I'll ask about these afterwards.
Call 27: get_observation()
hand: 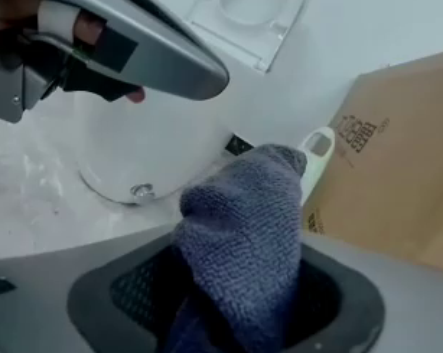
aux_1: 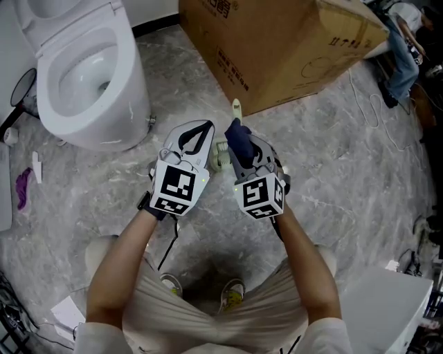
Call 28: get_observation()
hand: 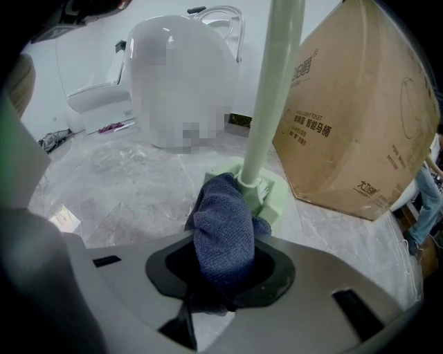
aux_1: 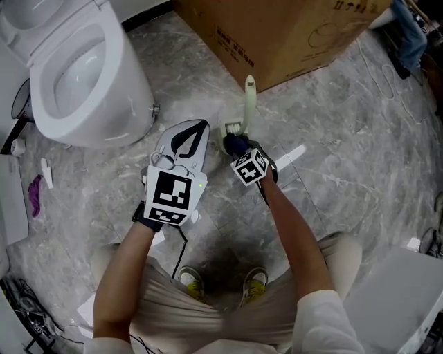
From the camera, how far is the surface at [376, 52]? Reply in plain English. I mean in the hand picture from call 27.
The surface at [376, 52] has a depth from the camera of 27.9 in.
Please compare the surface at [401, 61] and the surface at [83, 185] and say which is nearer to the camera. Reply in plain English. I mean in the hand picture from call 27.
Of the surface at [401, 61] and the surface at [83, 185], the lower depth value goes to the surface at [83, 185].
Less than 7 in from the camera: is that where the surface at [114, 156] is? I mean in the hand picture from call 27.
No
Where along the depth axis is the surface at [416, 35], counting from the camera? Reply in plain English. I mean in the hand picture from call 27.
The distance between the lens and the surface at [416, 35] is 24.1 in.
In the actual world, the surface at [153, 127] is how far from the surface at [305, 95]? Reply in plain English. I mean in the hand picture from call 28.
The real-world distance between the surface at [153, 127] and the surface at [305, 95] is approximately 21.2 in.
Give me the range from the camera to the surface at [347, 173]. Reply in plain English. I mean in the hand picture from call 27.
The surface at [347, 173] appears at a camera distance of 17.9 in.
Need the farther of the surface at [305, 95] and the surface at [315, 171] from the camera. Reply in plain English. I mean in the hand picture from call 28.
Between the surface at [305, 95] and the surface at [315, 171], the object deeper in the scene is the surface at [305, 95].
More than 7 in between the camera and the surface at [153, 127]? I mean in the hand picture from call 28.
Yes
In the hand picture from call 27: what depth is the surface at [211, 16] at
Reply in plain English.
The surface at [211, 16] sits 24.1 in from the camera.
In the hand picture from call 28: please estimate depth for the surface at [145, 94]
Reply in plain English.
From where the picture was taken, the surface at [145, 94] is about 8.1 in away.
